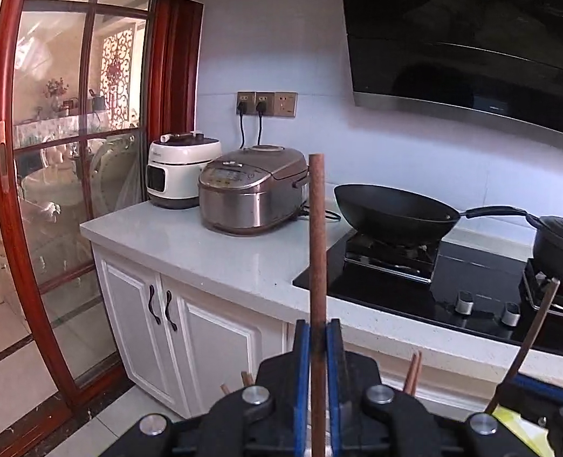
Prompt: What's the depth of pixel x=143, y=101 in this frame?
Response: 125.6 cm

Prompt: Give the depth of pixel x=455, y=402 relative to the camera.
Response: 51.4 cm

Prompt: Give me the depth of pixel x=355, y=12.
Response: 70.8 cm

